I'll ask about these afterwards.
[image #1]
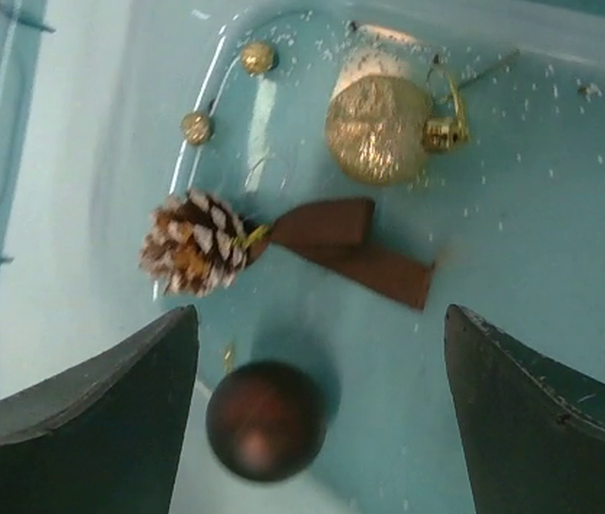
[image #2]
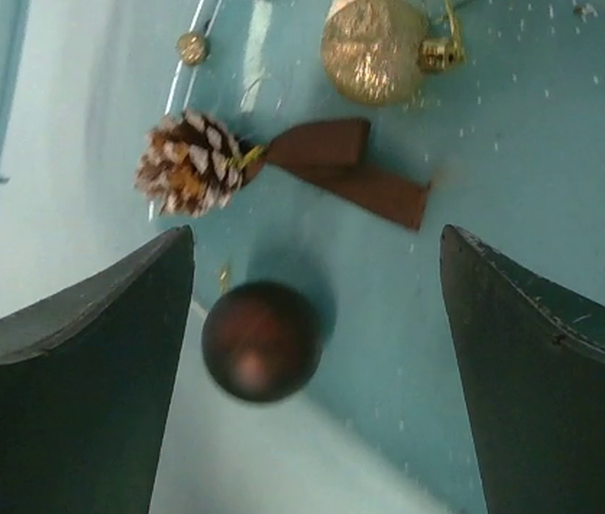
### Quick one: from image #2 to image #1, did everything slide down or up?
down

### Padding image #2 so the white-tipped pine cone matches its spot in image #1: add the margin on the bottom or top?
top

